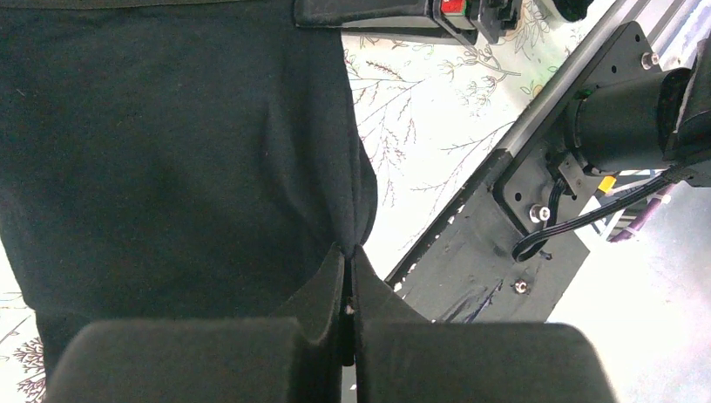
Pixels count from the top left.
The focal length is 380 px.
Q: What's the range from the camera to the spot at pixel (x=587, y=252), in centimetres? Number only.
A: 30
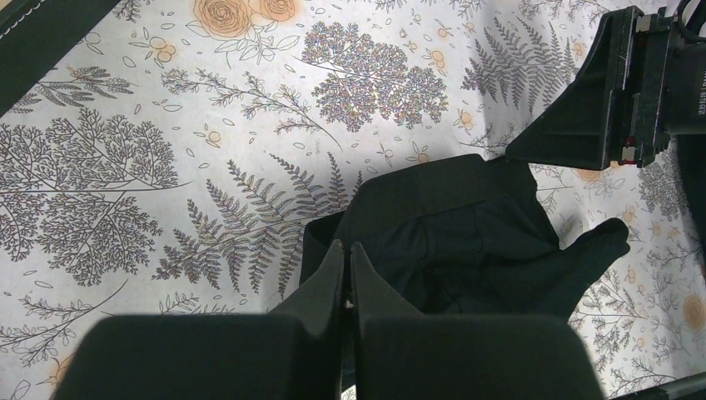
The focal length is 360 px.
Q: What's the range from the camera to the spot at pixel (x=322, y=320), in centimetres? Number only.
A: 7
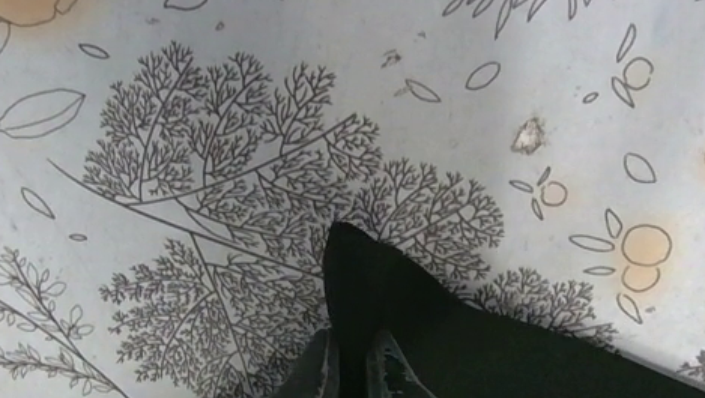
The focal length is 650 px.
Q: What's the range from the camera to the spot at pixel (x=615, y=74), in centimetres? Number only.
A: 13
